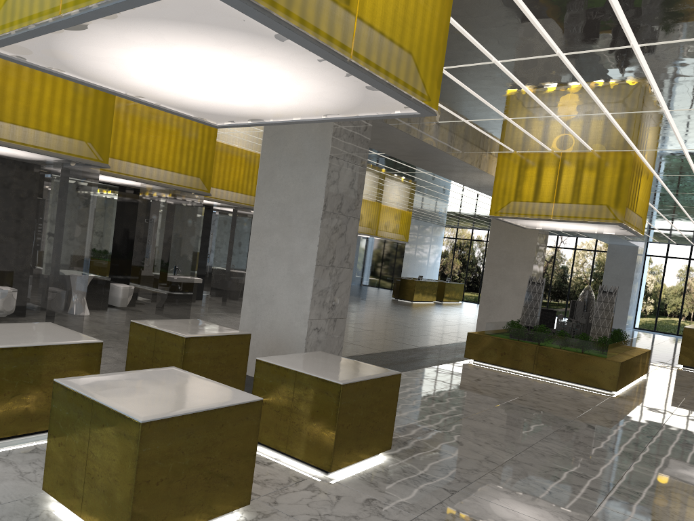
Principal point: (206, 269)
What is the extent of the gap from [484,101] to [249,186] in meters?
10.3

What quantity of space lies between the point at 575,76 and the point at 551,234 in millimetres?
38104

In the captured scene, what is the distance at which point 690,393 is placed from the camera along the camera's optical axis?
15.9 metres

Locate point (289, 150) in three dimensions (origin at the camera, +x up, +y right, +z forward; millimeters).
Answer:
(2264, 1602, 11072)

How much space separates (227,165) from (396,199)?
1496 centimetres

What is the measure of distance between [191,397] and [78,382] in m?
1.05

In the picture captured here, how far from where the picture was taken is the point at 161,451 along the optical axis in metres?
4.67

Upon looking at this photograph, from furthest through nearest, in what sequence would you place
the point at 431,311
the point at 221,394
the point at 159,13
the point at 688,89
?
the point at 431,311 > the point at 688,89 > the point at 221,394 > the point at 159,13

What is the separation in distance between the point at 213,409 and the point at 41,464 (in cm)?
231

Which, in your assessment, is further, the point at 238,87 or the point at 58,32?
the point at 238,87

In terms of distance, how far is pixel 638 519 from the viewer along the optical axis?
22.0 ft

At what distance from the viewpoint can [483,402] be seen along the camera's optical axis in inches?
459

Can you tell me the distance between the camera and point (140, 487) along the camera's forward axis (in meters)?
4.55

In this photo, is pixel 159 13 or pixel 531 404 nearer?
pixel 159 13

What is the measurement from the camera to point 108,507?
4713mm

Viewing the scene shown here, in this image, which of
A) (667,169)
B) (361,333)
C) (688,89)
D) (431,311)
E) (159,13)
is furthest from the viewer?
(431,311)

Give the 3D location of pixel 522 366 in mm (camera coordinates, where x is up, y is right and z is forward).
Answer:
(-2616, 8502, 15559)

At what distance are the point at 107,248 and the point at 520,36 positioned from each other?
12.4 m

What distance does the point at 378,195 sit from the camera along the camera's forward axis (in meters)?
30.1

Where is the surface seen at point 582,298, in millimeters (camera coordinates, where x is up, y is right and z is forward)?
(-927, 11825, 18194)

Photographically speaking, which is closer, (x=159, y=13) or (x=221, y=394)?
(x=159, y=13)

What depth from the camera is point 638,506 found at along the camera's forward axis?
7.09 meters

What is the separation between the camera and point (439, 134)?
44.7 ft
